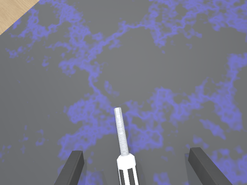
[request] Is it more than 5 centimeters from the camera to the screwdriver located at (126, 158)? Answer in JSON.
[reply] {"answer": true}
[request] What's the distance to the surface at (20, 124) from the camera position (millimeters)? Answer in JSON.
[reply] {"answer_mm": 149}
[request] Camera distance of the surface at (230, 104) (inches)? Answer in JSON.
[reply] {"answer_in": 5.2}
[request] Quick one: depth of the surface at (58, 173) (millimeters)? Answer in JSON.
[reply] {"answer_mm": 132}
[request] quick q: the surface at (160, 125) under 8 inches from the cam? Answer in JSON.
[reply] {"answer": true}
